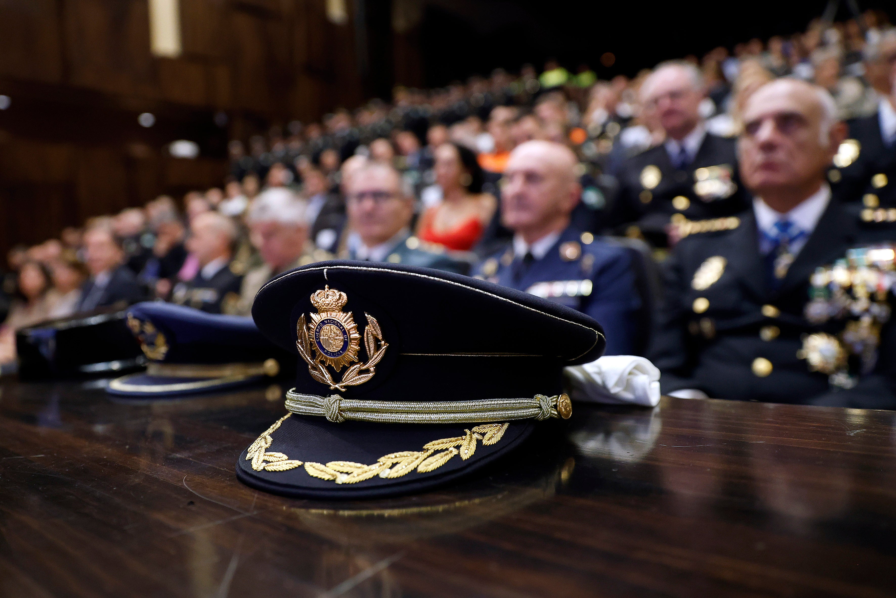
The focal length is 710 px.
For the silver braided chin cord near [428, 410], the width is 14 mm.
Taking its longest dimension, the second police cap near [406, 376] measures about 288 mm.
